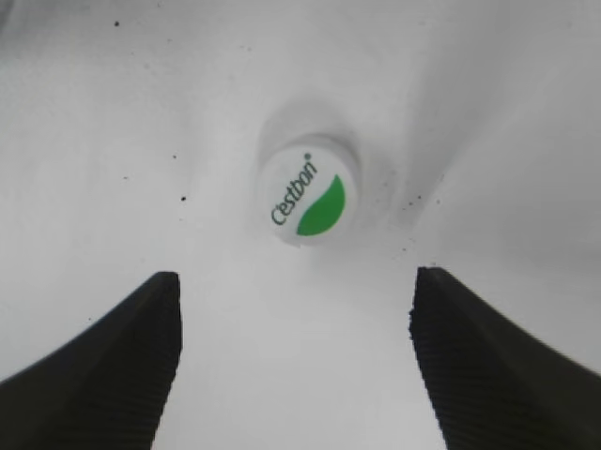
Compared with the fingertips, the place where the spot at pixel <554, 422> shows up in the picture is lower.
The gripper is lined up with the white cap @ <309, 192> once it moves 0.4 cm to the right and 2.4 cm up.
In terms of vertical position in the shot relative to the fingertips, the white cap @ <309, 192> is further up.
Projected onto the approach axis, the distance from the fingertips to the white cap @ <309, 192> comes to 2.0 cm.
